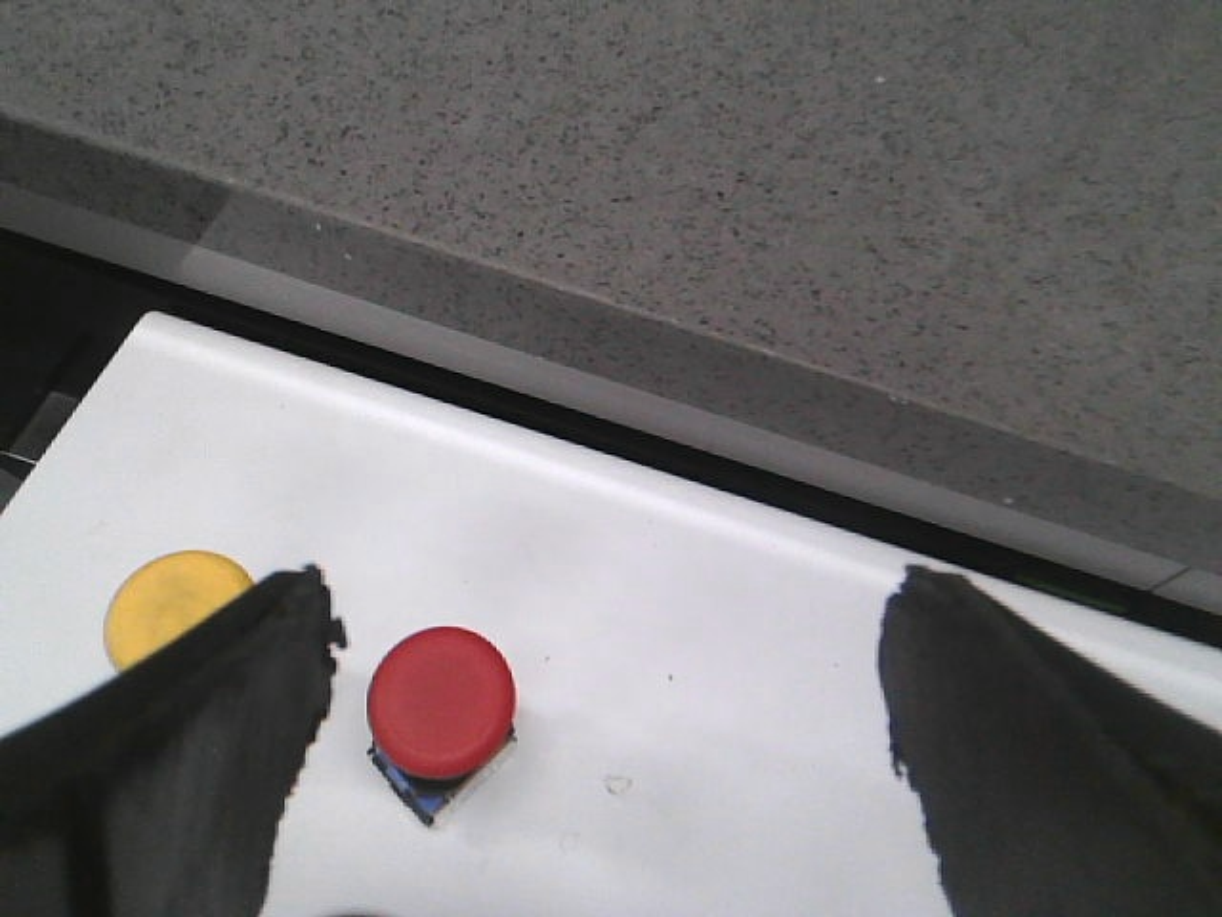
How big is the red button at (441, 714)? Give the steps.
Physical span ≈ 3.8 cm
Opposite edges: (441, 627), (441, 778)
Span in pixels = 778 - 627 = 151 px
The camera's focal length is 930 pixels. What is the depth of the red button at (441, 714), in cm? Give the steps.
Depth = focal length · physical span / span in pixels = 930 · 3.8 / 151 = 23.4 cm
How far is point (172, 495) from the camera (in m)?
0.342
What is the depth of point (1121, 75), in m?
0.400
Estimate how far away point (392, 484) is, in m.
0.357
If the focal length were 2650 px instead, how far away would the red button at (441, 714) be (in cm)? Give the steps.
Depth = focal length · physical span / span in pixels = 2650 · 3.8 / 151 = 66.7 cm
